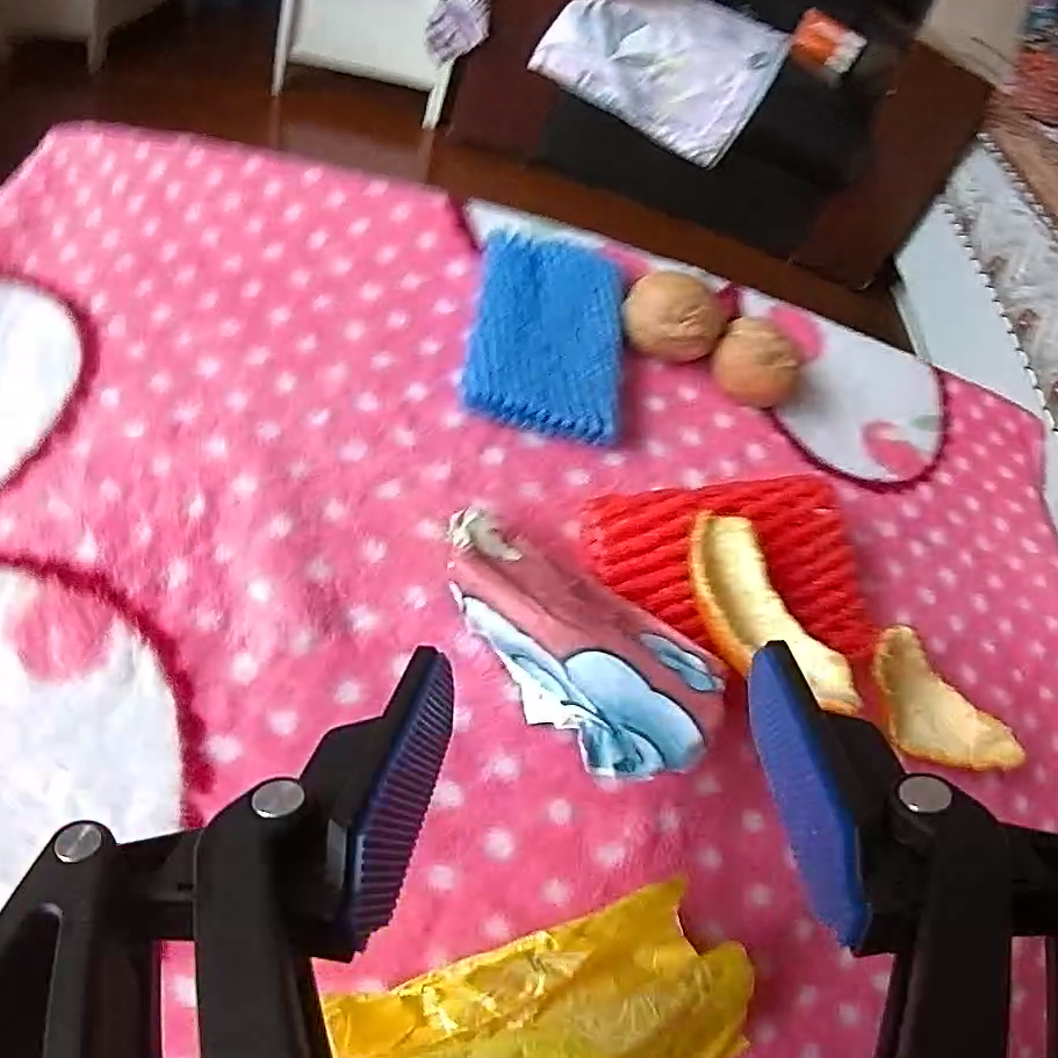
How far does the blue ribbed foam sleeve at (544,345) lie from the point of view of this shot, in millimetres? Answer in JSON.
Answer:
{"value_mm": 243}
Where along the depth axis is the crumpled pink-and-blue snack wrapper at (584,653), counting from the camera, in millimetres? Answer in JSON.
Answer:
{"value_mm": 158}
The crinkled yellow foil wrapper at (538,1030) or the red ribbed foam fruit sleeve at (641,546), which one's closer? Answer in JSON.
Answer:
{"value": "crinkled yellow foil wrapper"}
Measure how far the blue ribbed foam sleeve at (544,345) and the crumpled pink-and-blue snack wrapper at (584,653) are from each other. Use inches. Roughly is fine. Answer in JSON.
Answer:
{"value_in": 5}
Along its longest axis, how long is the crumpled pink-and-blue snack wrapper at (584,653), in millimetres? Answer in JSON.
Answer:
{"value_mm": 75}
